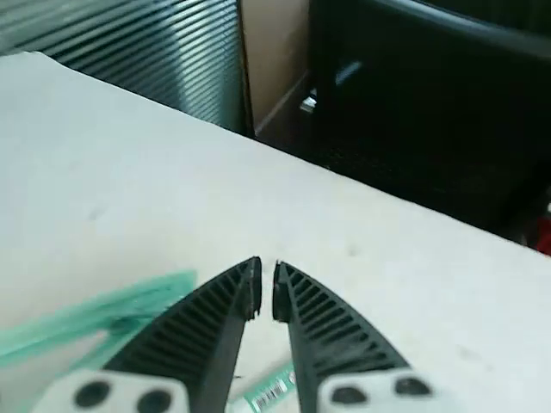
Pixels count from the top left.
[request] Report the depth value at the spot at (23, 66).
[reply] It's about 59.9cm away.
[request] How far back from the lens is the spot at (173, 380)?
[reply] The spot at (173, 380) sits about 8.3cm away.
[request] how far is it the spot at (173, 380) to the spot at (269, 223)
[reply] They're about 33.8cm apart.
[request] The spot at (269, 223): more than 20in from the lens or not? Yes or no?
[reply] No
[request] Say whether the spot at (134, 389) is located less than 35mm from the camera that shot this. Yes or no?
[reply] No
